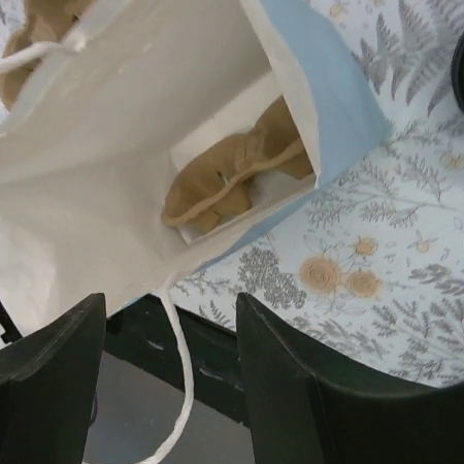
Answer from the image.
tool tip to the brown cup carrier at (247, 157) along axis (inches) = 8.7
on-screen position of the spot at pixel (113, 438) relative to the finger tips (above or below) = below
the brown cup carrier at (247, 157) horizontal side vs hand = right
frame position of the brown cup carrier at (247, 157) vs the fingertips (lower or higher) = higher
